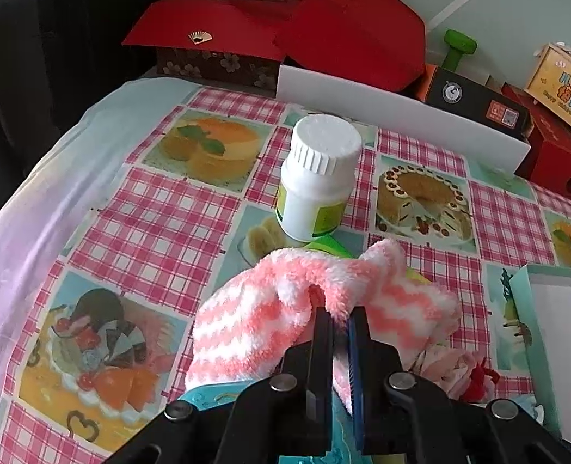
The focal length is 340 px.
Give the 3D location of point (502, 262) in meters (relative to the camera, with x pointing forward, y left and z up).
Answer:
(0.297, -0.227, -0.033)

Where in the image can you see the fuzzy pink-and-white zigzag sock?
(249, 320)

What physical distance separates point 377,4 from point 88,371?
0.635 m

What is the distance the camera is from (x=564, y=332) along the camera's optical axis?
24.2cm

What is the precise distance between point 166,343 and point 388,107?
406 mm

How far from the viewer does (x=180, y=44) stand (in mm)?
465

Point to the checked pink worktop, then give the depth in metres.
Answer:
(161, 233), 0.276 metres

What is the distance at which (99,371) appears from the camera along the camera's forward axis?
196 millimetres

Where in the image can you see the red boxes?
[277, 20]

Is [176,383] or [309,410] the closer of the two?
[309,410]

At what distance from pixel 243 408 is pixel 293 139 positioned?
189 mm

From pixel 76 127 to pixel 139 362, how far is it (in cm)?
30.8

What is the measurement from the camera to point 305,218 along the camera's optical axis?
0.859ft

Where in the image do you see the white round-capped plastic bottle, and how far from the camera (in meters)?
(317, 183), 0.234 meters

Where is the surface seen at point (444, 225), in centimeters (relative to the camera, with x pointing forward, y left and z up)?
(32.1, -16.5, 0.7)

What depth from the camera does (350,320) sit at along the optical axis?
10.8 cm

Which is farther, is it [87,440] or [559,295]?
[559,295]

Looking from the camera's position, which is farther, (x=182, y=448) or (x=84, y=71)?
(x=84, y=71)

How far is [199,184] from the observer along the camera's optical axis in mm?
316

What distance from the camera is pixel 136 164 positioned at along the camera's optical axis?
1.047 feet

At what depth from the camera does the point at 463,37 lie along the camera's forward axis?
1.725ft
